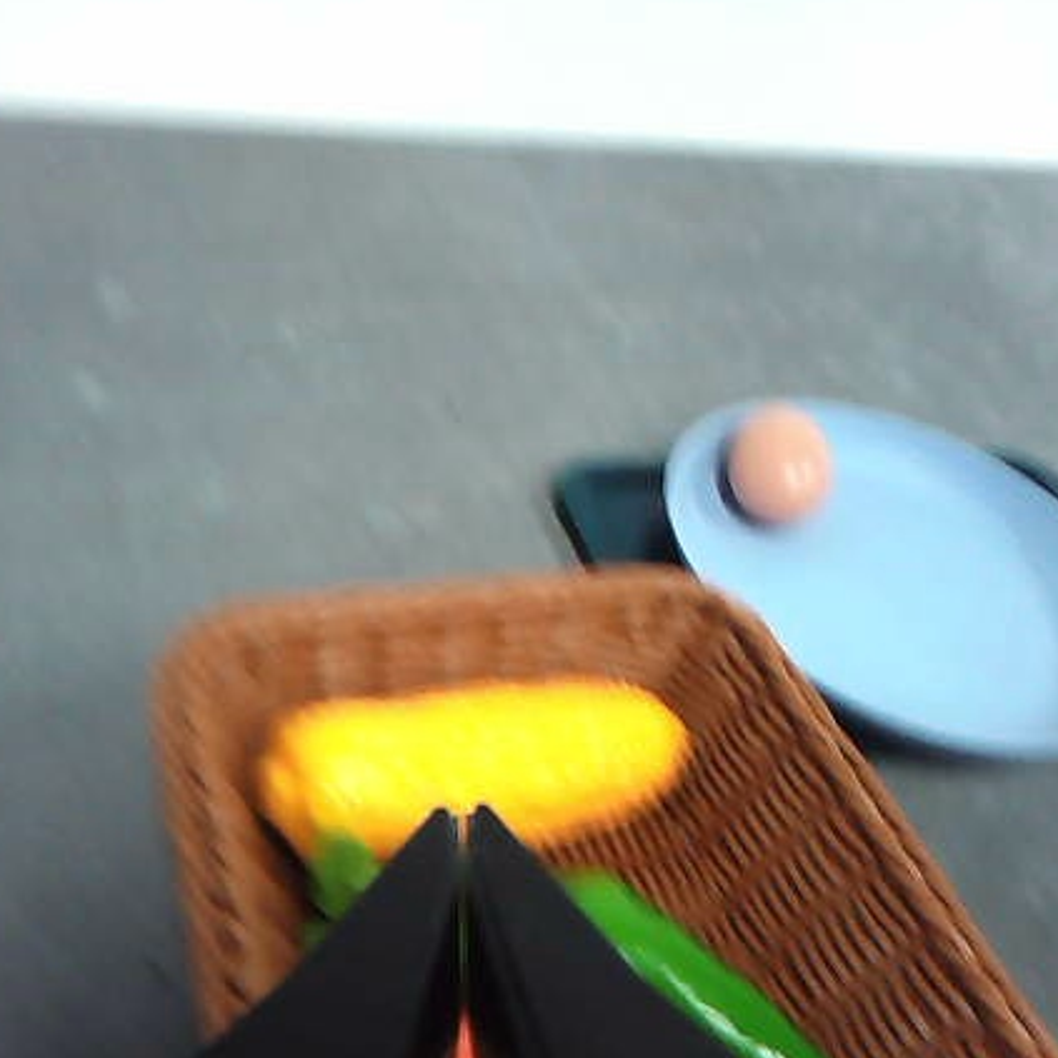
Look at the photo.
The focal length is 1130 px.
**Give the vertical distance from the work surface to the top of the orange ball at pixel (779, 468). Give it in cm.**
4.6 cm

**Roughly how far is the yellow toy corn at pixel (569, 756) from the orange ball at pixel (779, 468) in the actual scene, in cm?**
21.5 cm

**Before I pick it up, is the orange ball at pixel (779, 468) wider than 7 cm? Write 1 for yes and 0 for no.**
0

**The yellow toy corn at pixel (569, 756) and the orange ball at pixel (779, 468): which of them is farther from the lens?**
the orange ball

